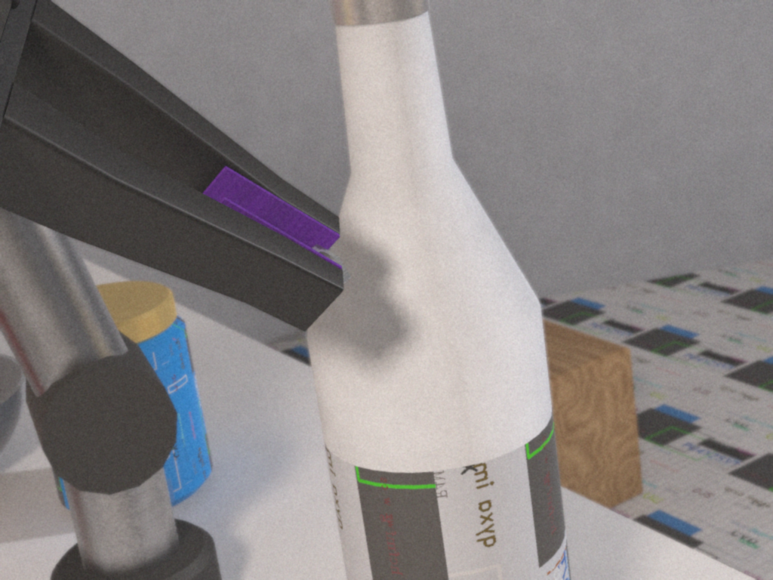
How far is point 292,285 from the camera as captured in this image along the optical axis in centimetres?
35.7

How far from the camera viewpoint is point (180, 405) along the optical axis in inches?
30.33

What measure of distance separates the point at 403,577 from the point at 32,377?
230 mm

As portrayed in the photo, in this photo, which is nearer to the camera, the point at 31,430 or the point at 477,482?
the point at 477,482

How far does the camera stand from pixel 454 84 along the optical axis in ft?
10.55

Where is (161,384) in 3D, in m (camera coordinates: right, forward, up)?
(-0.096, 0.613, -0.040)

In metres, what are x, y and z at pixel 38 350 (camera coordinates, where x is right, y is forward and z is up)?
(-0.146, 0.604, -0.025)

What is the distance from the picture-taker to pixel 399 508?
446mm

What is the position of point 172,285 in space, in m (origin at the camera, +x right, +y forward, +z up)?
(-0.490, 3.285, 0.011)

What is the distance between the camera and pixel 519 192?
3311 mm

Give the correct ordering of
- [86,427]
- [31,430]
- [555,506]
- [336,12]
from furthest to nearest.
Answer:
[31,430]
[86,427]
[555,506]
[336,12]

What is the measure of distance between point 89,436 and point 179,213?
0.970 feet

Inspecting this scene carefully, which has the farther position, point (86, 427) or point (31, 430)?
point (31, 430)

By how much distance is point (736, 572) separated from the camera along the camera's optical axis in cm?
64.2

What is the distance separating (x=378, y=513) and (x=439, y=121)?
0.12 meters

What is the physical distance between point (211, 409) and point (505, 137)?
242.9 centimetres

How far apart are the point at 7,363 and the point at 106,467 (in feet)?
0.98

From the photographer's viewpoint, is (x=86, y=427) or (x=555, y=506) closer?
(x=555, y=506)

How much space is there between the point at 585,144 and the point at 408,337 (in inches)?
114.97

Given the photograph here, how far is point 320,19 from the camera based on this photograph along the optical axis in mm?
3139

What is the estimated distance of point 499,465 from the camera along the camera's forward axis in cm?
44.4

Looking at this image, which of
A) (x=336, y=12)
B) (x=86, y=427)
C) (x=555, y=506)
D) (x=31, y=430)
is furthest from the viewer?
(x=31, y=430)

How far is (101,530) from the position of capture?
635 millimetres
